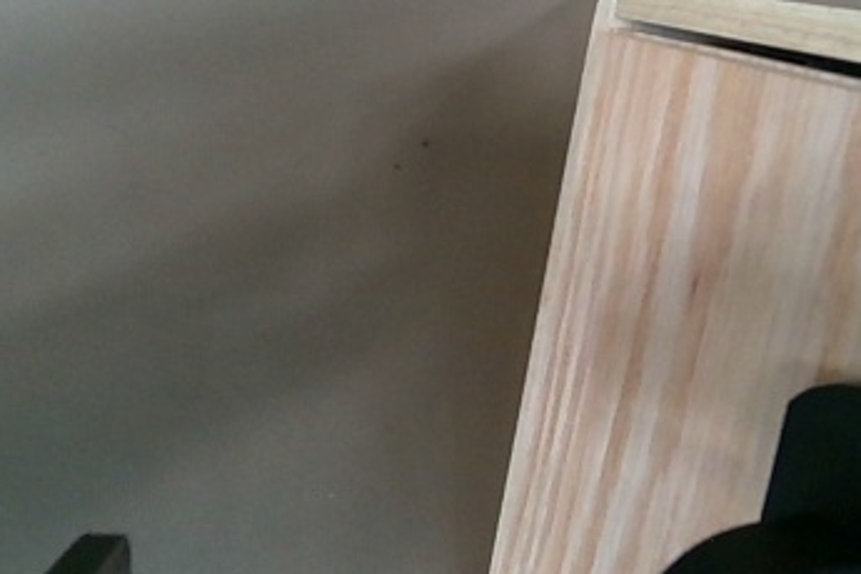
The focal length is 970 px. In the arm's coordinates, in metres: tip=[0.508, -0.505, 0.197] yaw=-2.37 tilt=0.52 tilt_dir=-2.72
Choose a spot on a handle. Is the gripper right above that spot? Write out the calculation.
Handle: pixel (849, 522)
Spot straight below the gripper: (164, 183)
Offset right in the image ≈ 0.096 m
Offset up in the image ≈ -0.030 m
Image right, in the arm's axes = (cos(yaw), sin(yaw)) = (cos(-2.37), sin(-2.37)) = (-0.717, -0.697)
Image up, in the arm's axes = (-sin(yaw), cos(yaw)) = (0.697, -0.717)
Move = offset right × image right + offset up × image up = 0.096 × (-0.717, -0.697) + (-0.030) × (0.697, -0.717) = (-0.090, -0.045) m
Target = tip + move = (0.508, -0.505) + (-0.090, -0.045) = (0.418, -0.550) m
Distance to move = √((-0.090)² + (-0.045)²) = 0.101 m
Lined up (within 0.02 m)? 0.101 ≥ 0.02, so no
